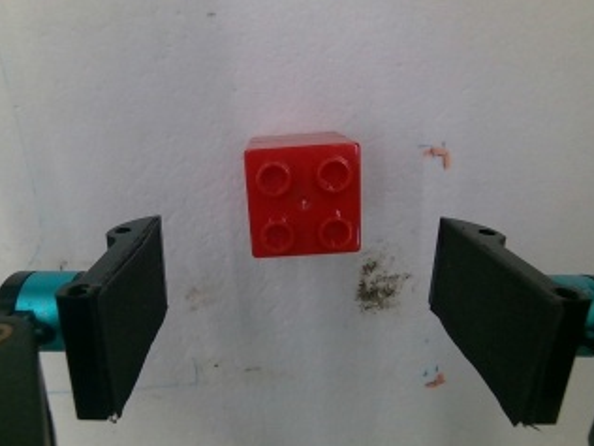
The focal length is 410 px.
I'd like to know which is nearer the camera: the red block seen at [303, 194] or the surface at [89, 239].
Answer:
the red block seen at [303, 194]
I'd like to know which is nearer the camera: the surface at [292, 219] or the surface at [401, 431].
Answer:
the surface at [292, 219]
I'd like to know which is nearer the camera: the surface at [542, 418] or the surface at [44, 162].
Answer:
the surface at [542, 418]
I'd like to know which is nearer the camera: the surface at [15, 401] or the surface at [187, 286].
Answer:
the surface at [15, 401]
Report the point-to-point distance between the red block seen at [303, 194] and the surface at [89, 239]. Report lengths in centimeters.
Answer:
9.2cm
